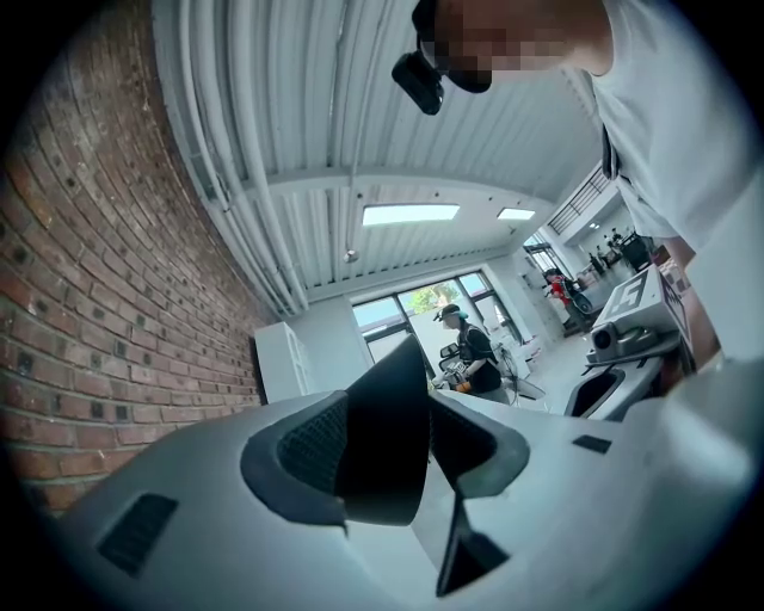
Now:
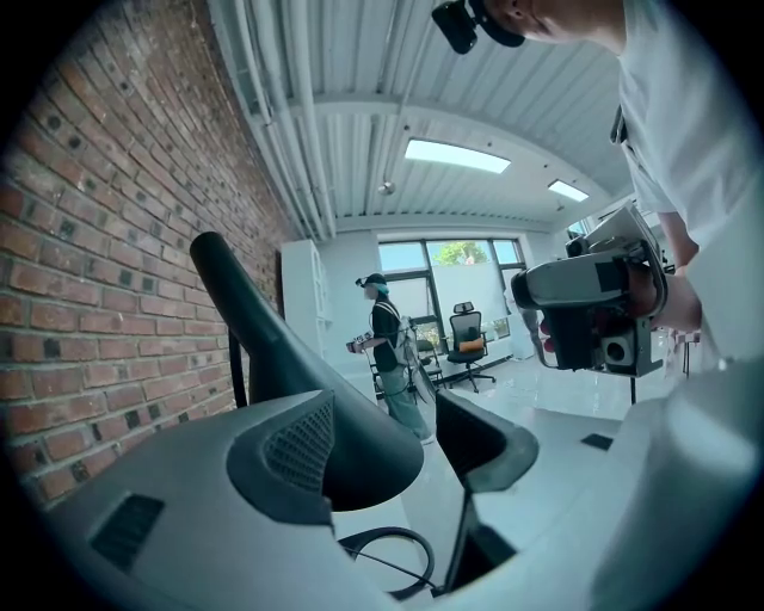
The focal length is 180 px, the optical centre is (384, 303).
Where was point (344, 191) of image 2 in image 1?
[310, 264]
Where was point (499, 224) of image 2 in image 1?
[461, 262]
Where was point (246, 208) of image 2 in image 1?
[213, 301]
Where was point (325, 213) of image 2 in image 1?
[294, 287]
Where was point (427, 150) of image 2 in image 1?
[382, 215]
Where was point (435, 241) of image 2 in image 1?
[405, 292]
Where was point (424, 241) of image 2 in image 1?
[395, 295]
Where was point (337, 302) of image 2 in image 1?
[321, 375]
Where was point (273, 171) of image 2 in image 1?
[237, 255]
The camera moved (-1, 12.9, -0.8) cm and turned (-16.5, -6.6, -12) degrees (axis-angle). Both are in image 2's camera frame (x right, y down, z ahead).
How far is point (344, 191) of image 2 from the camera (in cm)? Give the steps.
In image 1: (310, 264)
Lens distortion: too large to triangulate
Estimated depth ≈ 214.0 cm
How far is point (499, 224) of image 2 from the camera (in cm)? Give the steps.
In image 1: (461, 262)
Lens distortion: too large to triangulate
Estimated depth ≈ 325.9 cm
